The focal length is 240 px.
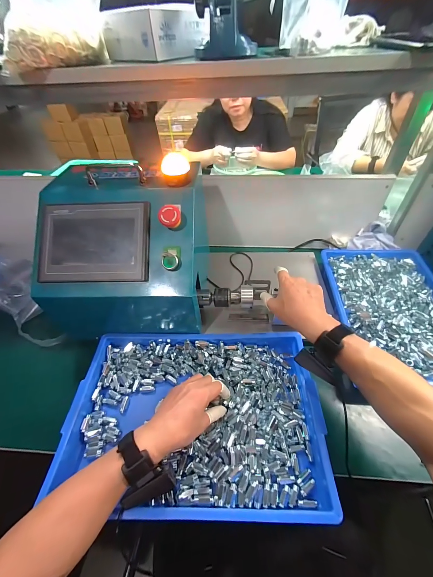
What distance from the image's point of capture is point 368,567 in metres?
0.399

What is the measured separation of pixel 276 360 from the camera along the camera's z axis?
501mm

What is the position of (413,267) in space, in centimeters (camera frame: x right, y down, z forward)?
(49.0, -5.3, 58.5)

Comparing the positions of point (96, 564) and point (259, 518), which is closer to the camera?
point (259, 518)

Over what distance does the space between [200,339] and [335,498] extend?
1.087ft

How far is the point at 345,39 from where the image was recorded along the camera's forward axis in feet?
1.519

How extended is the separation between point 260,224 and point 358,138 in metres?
0.756

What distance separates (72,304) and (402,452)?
0.673 meters

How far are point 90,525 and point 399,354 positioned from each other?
554 mm

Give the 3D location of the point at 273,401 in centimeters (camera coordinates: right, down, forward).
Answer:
(10.4, 20.6, 43.7)

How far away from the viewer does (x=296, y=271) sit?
67.5 cm

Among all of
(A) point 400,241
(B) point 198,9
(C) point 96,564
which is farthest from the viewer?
(C) point 96,564

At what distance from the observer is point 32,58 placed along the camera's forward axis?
399 mm

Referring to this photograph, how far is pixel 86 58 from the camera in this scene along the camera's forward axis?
1.395ft

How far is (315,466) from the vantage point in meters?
0.381

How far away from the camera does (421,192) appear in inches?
23.35

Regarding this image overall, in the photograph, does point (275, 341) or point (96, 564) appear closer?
point (275, 341)

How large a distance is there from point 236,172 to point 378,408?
3.476 feet

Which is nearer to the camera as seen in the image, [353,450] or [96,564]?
[353,450]

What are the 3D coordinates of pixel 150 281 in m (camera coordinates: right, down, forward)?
(-0.118, -0.013, 0.440)

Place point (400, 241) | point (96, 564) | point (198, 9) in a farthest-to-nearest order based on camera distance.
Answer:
point (96, 564) > point (400, 241) > point (198, 9)

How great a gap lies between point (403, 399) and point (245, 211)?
66.3cm

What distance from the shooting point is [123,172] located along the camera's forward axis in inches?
20.02
